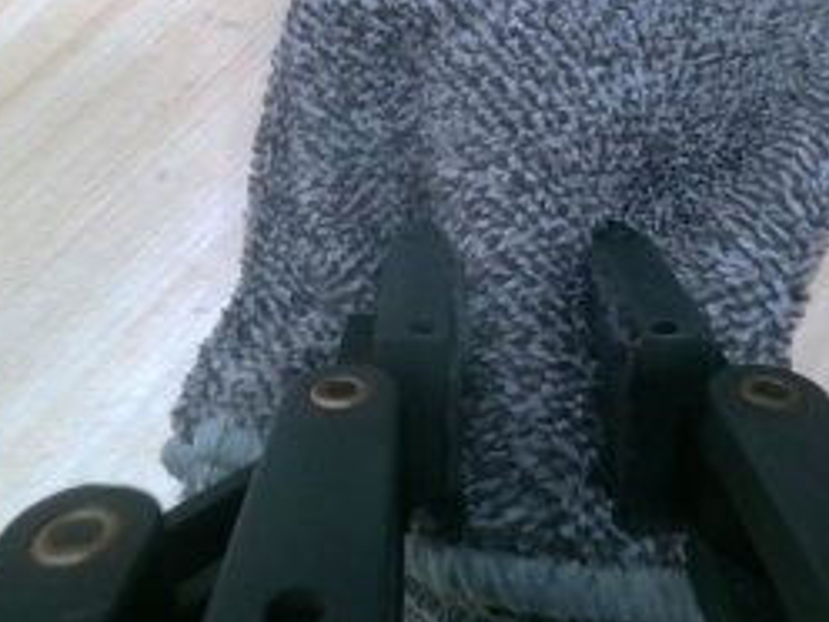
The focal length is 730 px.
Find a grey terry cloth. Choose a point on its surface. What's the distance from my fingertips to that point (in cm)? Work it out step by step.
Where the fingertips would meet: at (506, 279), depth ≈ 11.4 cm
Grey terry cloth: at (603, 21), depth ≈ 10.9 cm
Forward = object depth - fingertip depth = 10.9 - 11.4 = -0.5 cm
Right of the fingertips ≈ 1.4 cm
Down from the fingertips ≈ -3.9 cm
Total distance = sqrt(forward^2 + right^2 + down^2) = sqrt((-0.5)^2 + 1.4^2 + (-3.9)^2) = 4.2 cm
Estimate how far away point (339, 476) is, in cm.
6.0
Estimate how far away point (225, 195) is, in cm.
12.6
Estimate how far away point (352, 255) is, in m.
0.094
